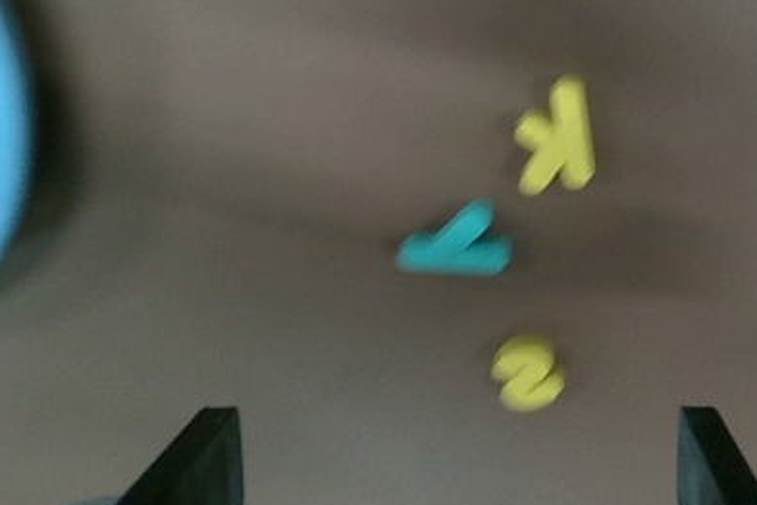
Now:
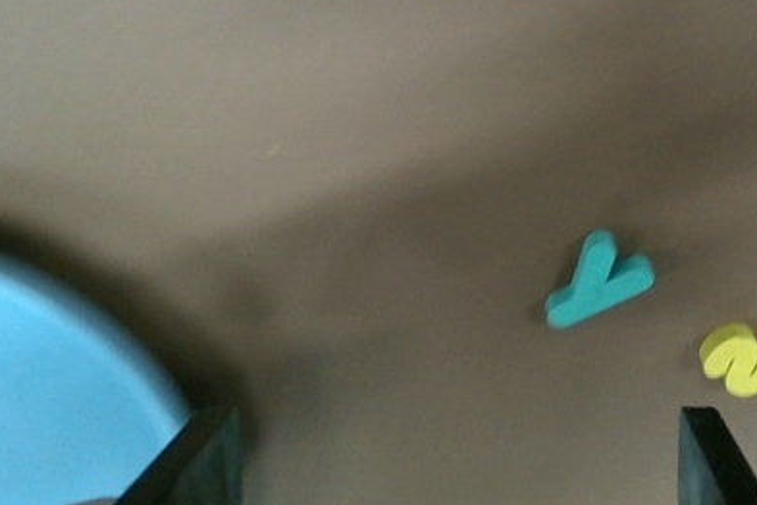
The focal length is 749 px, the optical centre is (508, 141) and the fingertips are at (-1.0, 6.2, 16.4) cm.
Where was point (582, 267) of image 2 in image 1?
[453, 225]
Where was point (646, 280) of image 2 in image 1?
[497, 265]
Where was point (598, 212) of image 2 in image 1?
[492, 187]
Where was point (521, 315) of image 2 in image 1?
[377, 240]
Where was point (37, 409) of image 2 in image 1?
out of view
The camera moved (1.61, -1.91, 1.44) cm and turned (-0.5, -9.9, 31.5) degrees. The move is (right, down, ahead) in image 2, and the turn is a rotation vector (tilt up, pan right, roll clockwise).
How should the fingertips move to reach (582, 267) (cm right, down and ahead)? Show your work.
In image 1: (453, 225)
Lens distortion: small
With the camera's turn undone = (453, 225) rotated by (0.5, 9.9, -31.5) degrees = (627, 201)
Disparity in y = 201 - 267 = -66 px
Pixels from centre = 201 - 141 = 60 px
Depth = (focal length · move down - pixels from centre · move ahead) / disparity = (749 · (-1.91) - 60 · 1.44) / (-66) = (-1430.59 - 86.4) / (-66) = -1516.99 / (-66) = 23.0 cm
Right of the camera = (x - centre x) · depth / focal length = (582 - 508) · 23.0 / 749 = 2.3 cm
Down from the camera = (y - centre y) · depth / focal length = (267 - 141) · 23.0 / 749 = 3.9 cm
Offset = (right, down, depth) - fingertips = (2.3, 3.9, 23.0) - (-1.0, 6.2, 16.4) = (3.3, -2.3, 6.6) cm
Would closing now pinch that exact spot? no
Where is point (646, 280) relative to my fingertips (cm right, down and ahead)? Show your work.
In image 1: (497, 265)
Lens distortion: small
With the camera's turn undone = (497, 265) rotated by (0.5, 9.9, -31.5) degrees = (687, 213)
Disparity in y = 213 - 280 = -67 px
Pixels from centre = 213 - 141 = 72 px
Depth = (focal length · move down - pixels from centre · move ahead) / disparity = (749 · (-1.91) - 72 · 1.44) / (-67) = (-1430.59 - 103.68) / (-67) = -1534.27 / (-67) = 22.9 cm
Right of the camera = (x - centre x) · depth / focal length = (646 - 508) · 22.9 / 749 = 4.2 cm
Down from the camera = (y - centre y) · depth / focal length = (280 - 141) · 22.9 / 749 = 4.2 cm
Offset = (right, down, depth) - fingertips = (4.2, 4.2, 22.9) - (-1.0, 6.2, 16.4) = (5.2, -2.0, 6.5) cm
Would closing now pinch that exact spot? no
